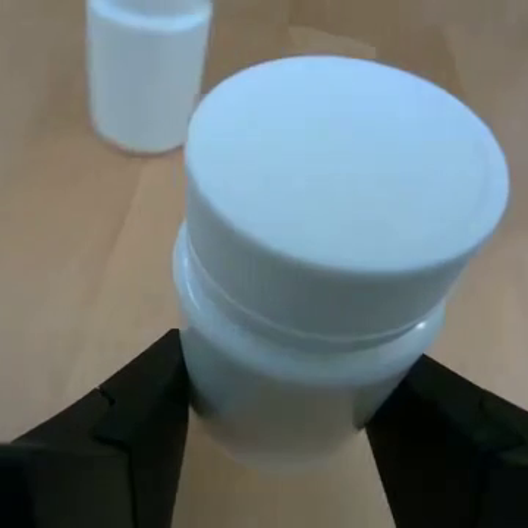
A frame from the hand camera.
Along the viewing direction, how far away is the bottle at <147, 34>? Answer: about 0.140m
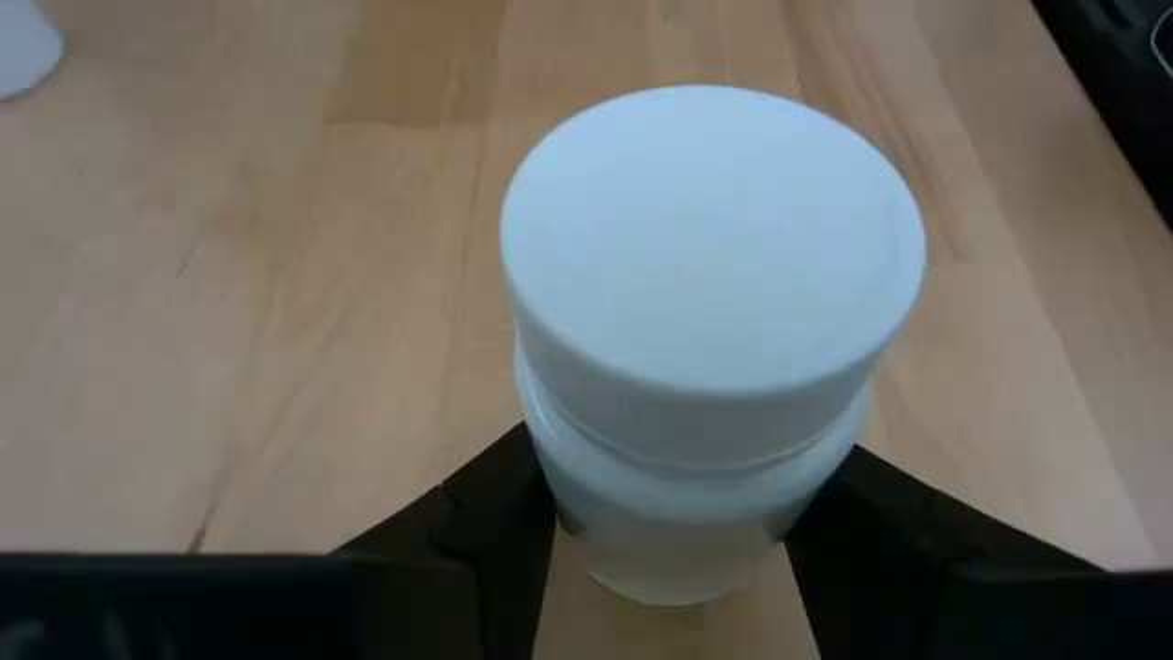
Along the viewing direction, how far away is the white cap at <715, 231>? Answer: about 0.054m
